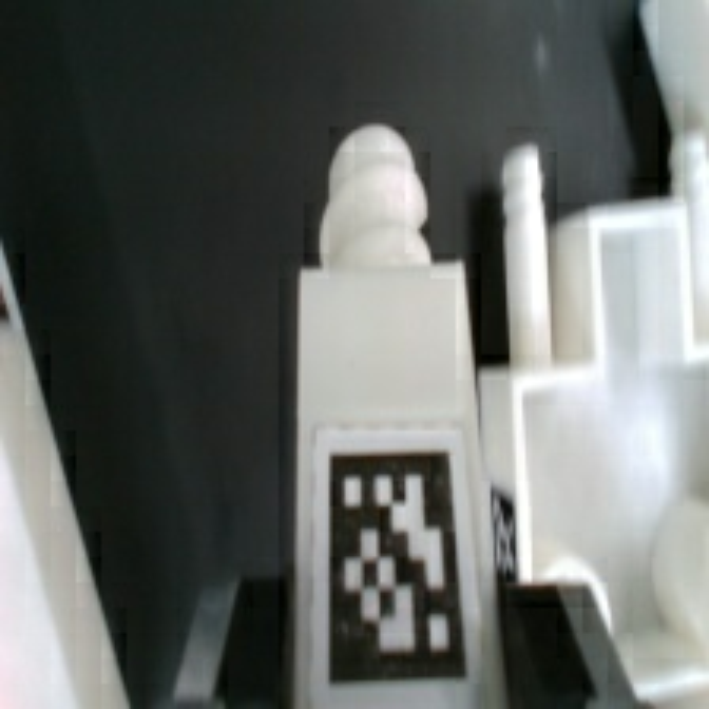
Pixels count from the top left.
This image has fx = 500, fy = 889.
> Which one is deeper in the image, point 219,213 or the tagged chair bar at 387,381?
point 219,213
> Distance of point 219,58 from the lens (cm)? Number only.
19
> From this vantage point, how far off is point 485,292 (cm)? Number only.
20
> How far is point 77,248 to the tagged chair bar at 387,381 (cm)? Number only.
15
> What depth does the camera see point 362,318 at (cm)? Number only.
8
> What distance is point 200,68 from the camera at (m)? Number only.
0.19
